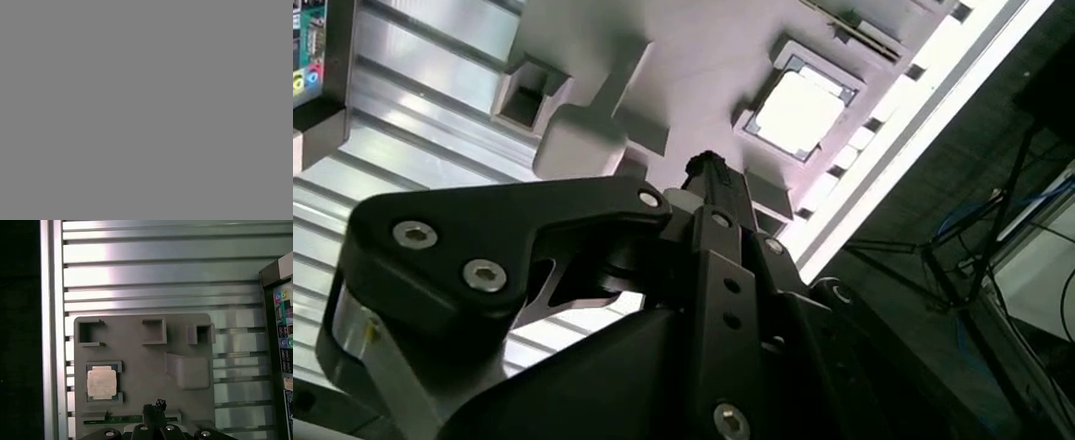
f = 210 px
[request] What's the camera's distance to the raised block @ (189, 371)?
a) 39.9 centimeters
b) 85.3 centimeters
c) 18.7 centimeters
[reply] c
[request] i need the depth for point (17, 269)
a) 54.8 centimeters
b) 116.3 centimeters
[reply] b
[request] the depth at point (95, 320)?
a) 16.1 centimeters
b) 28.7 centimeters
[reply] b
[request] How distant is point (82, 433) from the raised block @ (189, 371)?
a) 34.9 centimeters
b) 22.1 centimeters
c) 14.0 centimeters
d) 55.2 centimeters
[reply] b
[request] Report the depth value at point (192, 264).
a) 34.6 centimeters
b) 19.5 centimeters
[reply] a
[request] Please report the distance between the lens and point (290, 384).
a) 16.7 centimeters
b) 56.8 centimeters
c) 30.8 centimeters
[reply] c
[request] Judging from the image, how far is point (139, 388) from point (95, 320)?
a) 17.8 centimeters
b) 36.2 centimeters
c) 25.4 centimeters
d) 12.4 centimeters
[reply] d
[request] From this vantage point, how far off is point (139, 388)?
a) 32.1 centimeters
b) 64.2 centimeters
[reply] a
